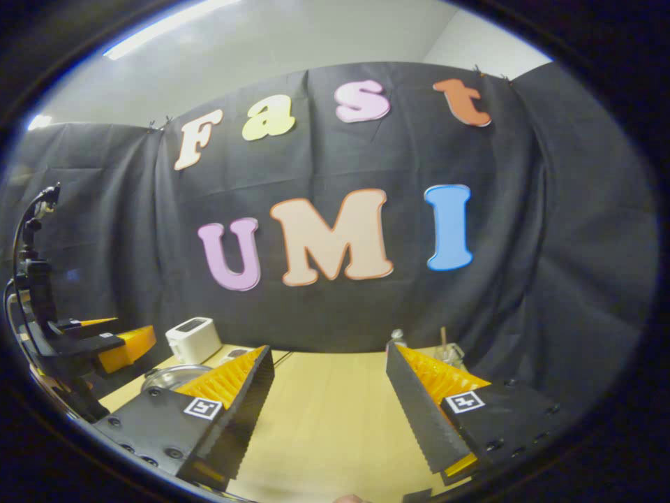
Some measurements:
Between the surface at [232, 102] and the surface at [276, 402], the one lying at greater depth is the surface at [232, 102].
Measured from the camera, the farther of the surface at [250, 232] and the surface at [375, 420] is the surface at [250, 232].
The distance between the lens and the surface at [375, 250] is 70.1 cm.
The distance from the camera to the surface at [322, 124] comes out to 64.9 cm.
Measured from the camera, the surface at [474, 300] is 68.0 cm away.
